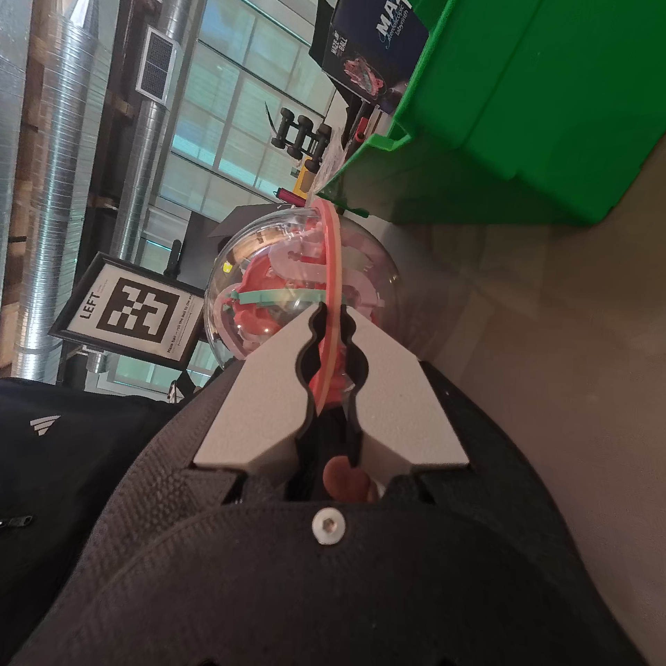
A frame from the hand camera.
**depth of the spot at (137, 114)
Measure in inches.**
Around 151.9 in

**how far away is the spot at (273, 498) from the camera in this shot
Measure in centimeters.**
Around 5.8 cm

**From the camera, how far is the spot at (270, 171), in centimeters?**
Around 479.3 cm

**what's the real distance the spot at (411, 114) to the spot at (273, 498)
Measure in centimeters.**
Around 11.3 cm

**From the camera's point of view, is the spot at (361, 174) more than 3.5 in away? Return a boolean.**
True

